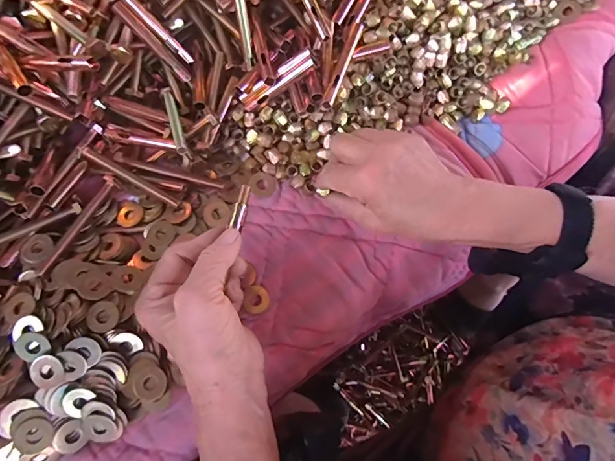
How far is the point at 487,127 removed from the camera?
1.297 ft

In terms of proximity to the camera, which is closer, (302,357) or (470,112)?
(302,357)

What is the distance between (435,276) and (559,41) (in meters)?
0.277

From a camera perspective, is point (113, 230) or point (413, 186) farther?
point (113, 230)

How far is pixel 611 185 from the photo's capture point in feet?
1.321

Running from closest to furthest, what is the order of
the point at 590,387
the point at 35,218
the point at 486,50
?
the point at 590,387
the point at 35,218
the point at 486,50

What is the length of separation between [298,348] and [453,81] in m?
0.307

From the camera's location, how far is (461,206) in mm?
290

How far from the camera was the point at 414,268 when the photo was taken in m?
0.354

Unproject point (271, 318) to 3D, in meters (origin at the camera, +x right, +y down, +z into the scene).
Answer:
(-0.031, 0.074, 0.326)

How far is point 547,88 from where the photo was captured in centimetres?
38.7

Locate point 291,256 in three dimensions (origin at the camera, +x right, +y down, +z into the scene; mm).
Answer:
(-14, 24, 347)

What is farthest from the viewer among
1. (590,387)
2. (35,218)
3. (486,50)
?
(486,50)

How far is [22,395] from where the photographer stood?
28.1 centimetres

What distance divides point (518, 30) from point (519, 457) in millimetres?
398

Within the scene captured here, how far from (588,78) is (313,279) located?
34.0cm

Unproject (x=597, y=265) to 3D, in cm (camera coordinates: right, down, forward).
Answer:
(21.4, 2.6, 28.4)

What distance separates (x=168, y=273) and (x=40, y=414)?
148 mm

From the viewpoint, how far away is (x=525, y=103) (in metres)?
0.394

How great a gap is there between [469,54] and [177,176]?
0.311 metres

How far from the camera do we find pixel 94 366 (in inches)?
11.53

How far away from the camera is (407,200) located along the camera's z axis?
28.6cm
